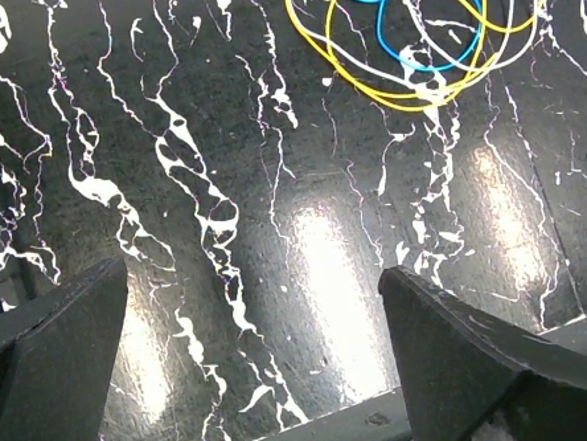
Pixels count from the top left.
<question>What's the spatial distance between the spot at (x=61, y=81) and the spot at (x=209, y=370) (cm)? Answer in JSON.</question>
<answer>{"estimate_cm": 19.8}</answer>
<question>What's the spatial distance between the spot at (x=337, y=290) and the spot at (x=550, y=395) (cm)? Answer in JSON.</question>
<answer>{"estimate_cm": 25.3}</answer>
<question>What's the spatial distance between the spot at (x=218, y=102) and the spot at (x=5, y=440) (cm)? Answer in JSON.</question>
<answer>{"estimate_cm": 26.6}</answer>
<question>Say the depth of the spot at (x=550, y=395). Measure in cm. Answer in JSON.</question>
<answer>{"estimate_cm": 7.0}</answer>
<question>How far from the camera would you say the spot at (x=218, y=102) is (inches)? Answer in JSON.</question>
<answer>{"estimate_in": 12.5}</answer>
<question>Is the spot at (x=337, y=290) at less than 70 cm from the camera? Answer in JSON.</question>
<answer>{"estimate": true}</answer>
